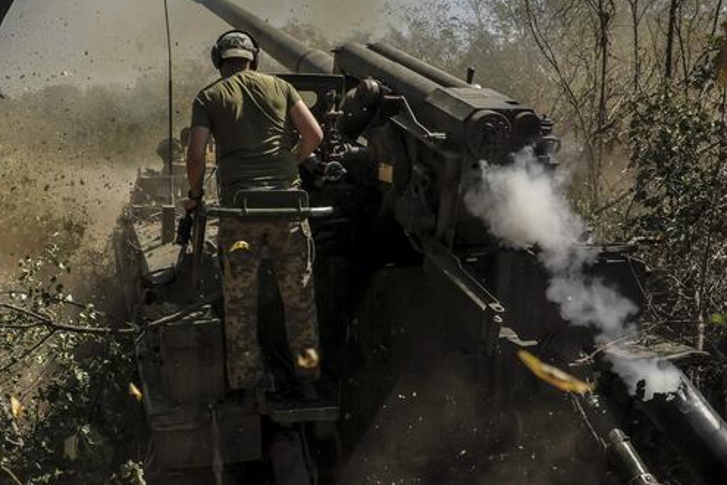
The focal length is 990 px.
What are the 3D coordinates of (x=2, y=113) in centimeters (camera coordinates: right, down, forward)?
(-750, -267, 2074)

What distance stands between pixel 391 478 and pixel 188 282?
187 centimetres

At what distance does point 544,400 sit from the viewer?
20.7ft

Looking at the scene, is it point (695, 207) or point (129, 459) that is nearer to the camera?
point (129, 459)

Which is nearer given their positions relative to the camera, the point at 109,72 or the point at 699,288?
the point at 699,288

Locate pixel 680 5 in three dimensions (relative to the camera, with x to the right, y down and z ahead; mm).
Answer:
(3200, -2393, 9928)

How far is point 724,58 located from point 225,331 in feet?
17.0

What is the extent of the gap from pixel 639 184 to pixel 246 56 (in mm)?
3325

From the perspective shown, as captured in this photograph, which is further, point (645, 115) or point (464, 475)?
point (645, 115)

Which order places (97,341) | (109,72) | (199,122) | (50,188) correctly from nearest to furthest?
1. (199,122)
2. (97,341)
3. (50,188)
4. (109,72)

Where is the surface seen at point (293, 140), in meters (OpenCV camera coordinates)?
(-0.44, -0.64, 6.25)

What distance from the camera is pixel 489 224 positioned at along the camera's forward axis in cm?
575

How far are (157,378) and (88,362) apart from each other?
98 centimetres

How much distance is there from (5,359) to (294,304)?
3.47 meters

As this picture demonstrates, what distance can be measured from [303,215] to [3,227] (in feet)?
26.5

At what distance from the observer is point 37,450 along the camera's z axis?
20.2 ft

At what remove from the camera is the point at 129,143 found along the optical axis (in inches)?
774

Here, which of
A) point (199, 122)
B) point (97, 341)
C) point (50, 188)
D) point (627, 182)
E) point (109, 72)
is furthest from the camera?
point (109, 72)

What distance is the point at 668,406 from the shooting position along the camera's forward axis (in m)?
5.57

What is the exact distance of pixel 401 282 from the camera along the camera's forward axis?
20.5ft

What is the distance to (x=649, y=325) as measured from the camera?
6.31m

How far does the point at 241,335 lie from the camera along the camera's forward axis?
5.78 meters

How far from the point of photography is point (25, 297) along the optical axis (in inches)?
266
